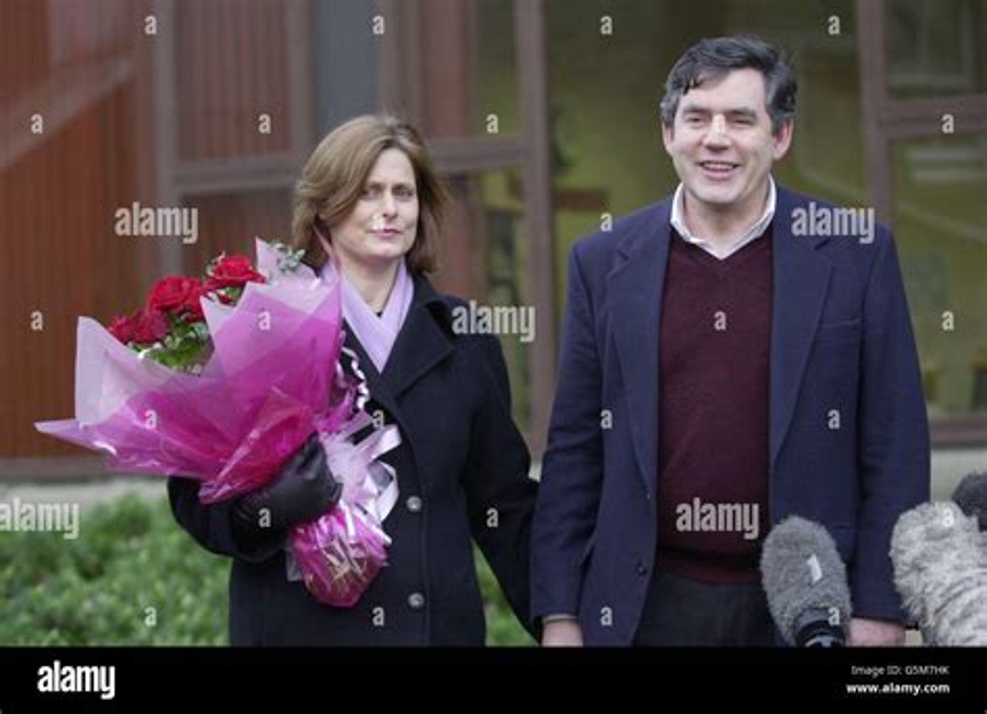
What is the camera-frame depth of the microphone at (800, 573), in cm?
615.6
